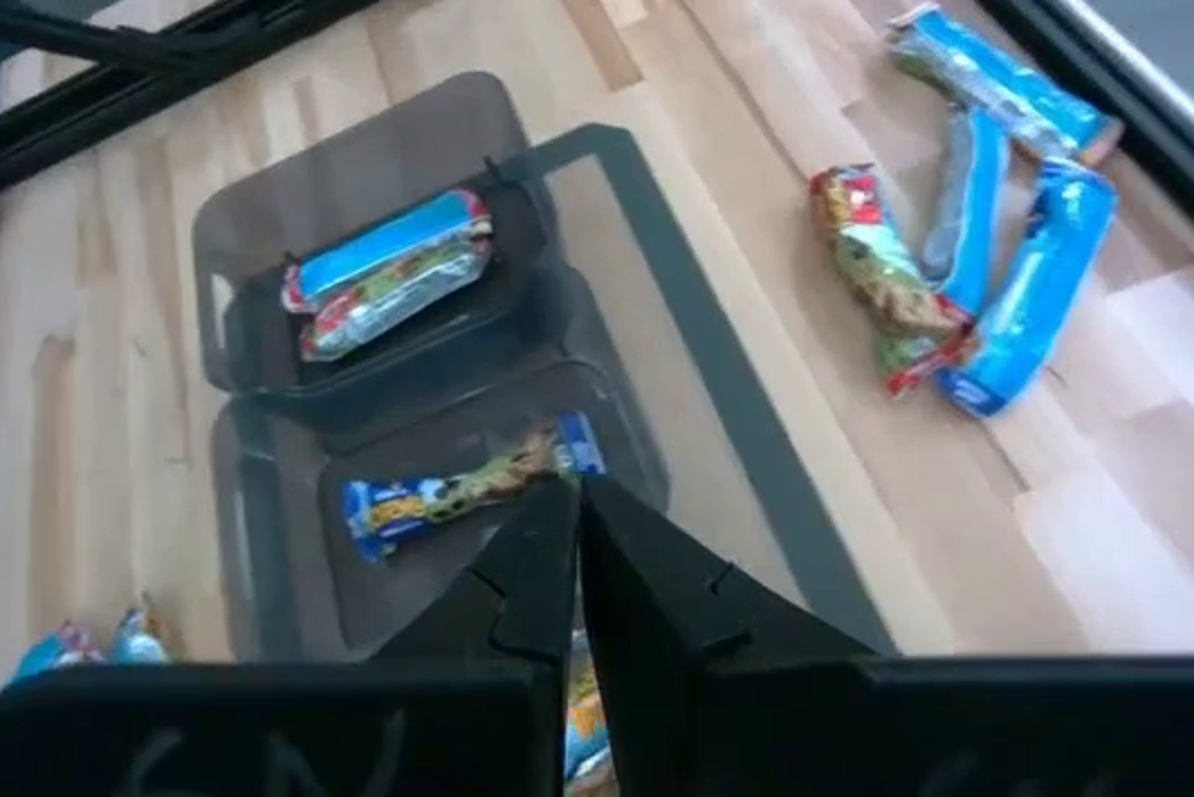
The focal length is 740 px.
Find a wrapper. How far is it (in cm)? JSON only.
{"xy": [1058, 126], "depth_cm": 36.0}
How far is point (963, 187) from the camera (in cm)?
35.3
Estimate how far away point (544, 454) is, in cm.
35.5
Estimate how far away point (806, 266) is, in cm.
38.4
